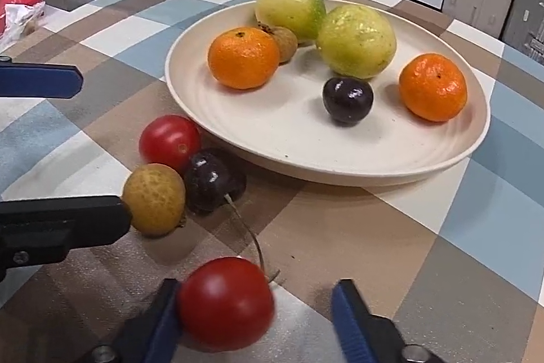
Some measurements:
To place the red tomato at pixel (227, 305) at the dark plum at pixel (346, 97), the robot would have to move it horizontally to the right in the image.
versus the dark plum, the red tomato at pixel (227, 305) in camera depth: closer
In distance from the camera, the red tomato at pixel (227, 305) compared with the plate at pixel (280, 127) is closer.
Sliding the red tomato at pixel (227, 305) over to the dark plum would move it in the image in this vertical direction: up.
The answer for where the plate at pixel (280, 127) is vertically in the image relative to the red tomato at pixel (227, 305) is up.
